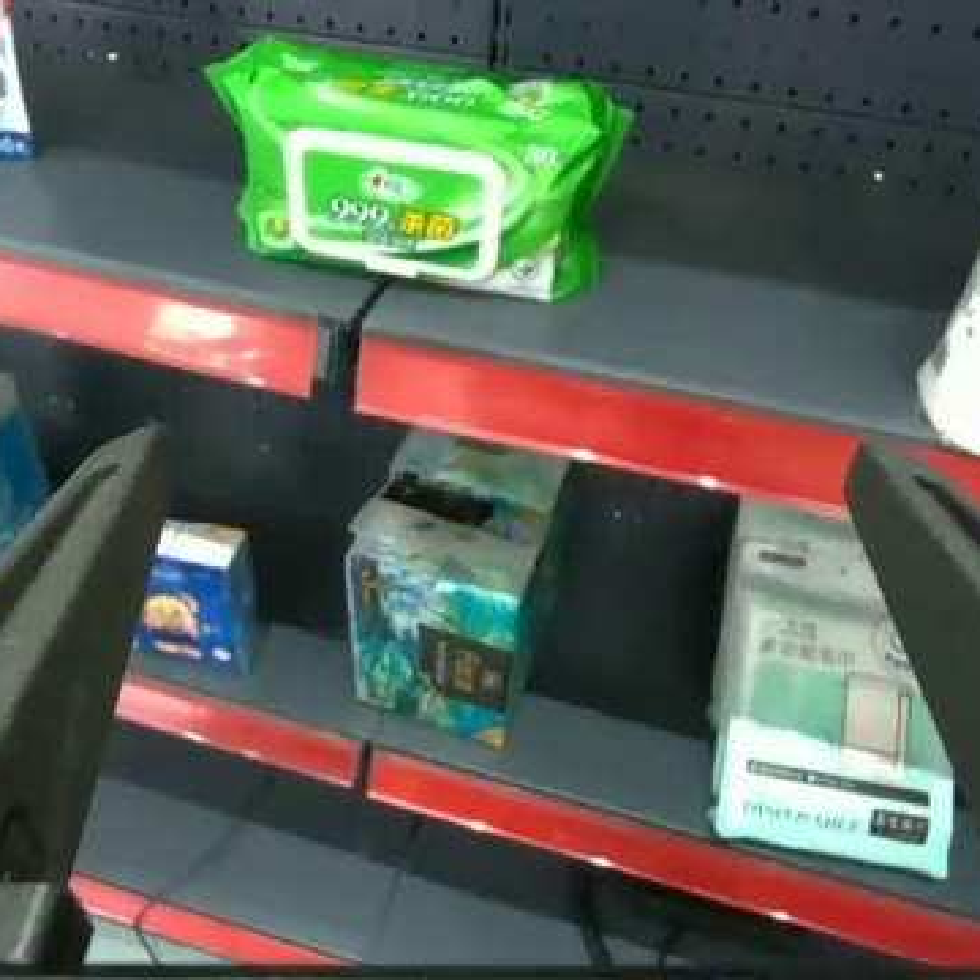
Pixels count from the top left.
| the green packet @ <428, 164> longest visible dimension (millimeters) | 180 |
